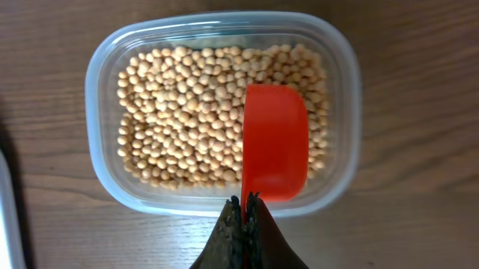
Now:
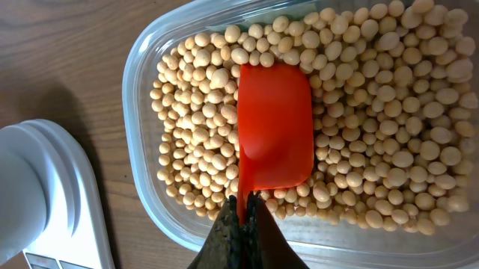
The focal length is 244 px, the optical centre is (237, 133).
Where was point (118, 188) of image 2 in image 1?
[40, 182]
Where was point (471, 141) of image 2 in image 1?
[327, 129]
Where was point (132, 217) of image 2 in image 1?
[56, 211]
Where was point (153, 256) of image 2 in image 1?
[80, 249]
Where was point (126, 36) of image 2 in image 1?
[66, 28]
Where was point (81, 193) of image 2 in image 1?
out of view
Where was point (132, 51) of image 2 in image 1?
[102, 48]
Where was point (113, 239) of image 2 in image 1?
[27, 239]
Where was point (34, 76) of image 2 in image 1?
out of view
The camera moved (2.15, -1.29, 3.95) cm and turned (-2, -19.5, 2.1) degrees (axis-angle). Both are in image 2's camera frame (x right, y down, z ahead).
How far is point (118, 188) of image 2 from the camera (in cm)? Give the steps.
In image 1: (40, 182)
Lens distortion: small
Corrected for the turn = (40, 182) rotated by (2, 19.5, -2.1) degrees = (153, 170)
Parallax in x = 153 − 118 = 35 px
Pixels from centre = 153 − 237 = -84 px
Depth = (focal length × move right − pixels from centre × move ahead) ÷ parallax = (244 × 2.15 − (-84) × 3.95) ÷ 35 = (524.6 − (-331.8)) ÷ 35 = 856.4 ÷ 35 = 24.5 cm
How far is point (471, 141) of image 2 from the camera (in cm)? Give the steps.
In image 1: (327, 129)
Lens distortion: small
Corrected for the turn = (327, 129) rotated by (2, 19.5, -2.1) degrees = (440, 113)
Parallax in x = 440 − 471 = -31 px
Pixels from centre = 440 − 237 = 203 px
Depth = (focal length × move right − pixels from centre × move ahead) ÷ parallax = (244 × 2.15 − 203 × 3.95) ÷ (-31) = (524.6 − 801.85) ÷ (-31) = -277.25 ÷ (-31) = 8.9 cm
